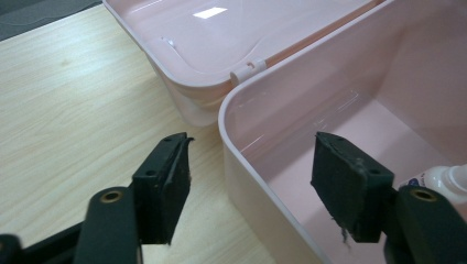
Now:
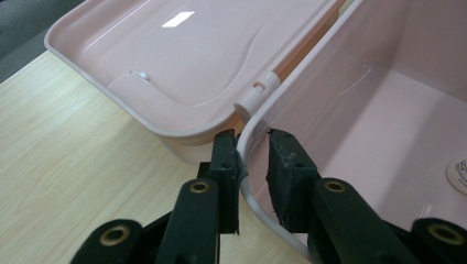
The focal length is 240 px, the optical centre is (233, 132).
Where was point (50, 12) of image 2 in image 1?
out of view
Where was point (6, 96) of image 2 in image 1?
[48, 36]
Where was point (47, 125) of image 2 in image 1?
[78, 71]
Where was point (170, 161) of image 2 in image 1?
[176, 126]
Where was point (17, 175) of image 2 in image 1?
[43, 104]
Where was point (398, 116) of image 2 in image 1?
[376, 139]
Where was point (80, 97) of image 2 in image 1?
[112, 54]
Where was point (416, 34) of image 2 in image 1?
[407, 76]
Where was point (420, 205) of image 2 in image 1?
hidden
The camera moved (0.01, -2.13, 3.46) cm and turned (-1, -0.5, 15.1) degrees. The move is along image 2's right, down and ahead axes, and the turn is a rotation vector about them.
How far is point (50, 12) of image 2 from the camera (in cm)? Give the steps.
Same point in image 1: out of view, so can't triangulate
Depth by eye ≈ 145.8 cm
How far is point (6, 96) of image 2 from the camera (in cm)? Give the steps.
Same point in image 1: (48, 36)
Lens distortion: small
Corrected for the turn = (48, 36) rotated by (1, 0.5, -15.1) degrees = (31, 83)
Parallax in x = 31 - 6 = 25 px
Pixels from centre = 31 - 233 = -202 px
Depth = (focal length × move right - pixels from centre × move ahead) / parallax = (240 × 0.01 - (-202) × 3.46) / 25 = (2.4 - (-698.92)) / 25 = 701.32 / 25 = 28.1 cm
